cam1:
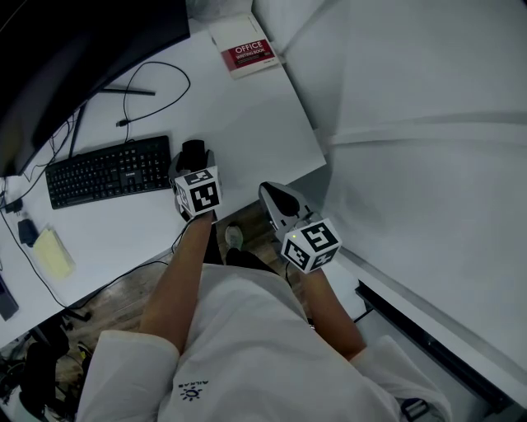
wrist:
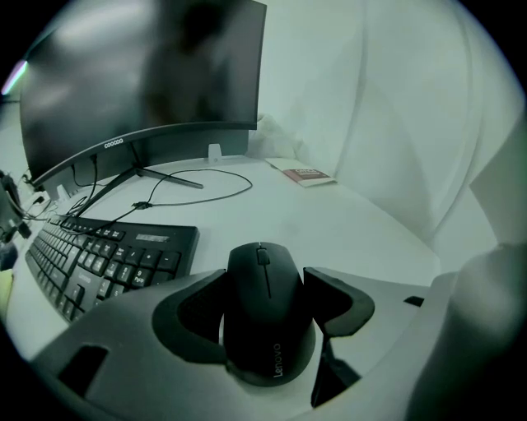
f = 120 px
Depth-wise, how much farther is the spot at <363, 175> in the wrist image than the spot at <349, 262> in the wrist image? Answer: approximately 152 millimeters
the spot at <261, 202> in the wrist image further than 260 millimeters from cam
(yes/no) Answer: no
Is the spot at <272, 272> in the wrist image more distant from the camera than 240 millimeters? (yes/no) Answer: no
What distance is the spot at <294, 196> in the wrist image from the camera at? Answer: approximately 237 millimeters
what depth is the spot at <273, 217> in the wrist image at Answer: approximately 178 millimeters
